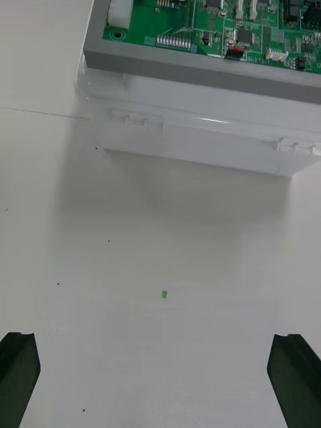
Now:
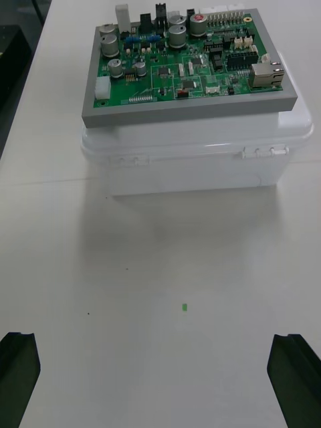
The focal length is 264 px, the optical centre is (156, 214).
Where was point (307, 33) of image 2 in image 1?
out of view
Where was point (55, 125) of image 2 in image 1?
[40, 28]
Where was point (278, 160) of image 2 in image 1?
[310, 157]
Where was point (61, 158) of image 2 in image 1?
[45, 80]
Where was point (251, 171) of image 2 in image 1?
[274, 159]
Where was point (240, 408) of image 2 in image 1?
[199, 399]
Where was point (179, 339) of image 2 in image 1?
[153, 326]
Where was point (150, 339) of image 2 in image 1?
[123, 321]
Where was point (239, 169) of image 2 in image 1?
[262, 155]
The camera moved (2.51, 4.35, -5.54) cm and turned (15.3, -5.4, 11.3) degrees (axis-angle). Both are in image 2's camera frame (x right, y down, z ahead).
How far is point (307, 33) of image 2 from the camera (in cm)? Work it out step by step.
Same point in image 1: out of view, so can't triangulate
Depth ≈ 54.5 cm
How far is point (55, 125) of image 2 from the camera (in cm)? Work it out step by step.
Same point in image 1: (40, 28)
Lens distortion: too large to triangulate
Depth ≈ 46.4 cm
